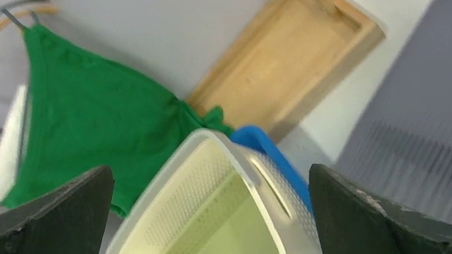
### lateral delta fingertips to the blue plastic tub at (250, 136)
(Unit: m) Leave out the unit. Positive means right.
0.065

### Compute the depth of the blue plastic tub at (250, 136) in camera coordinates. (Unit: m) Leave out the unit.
0.578

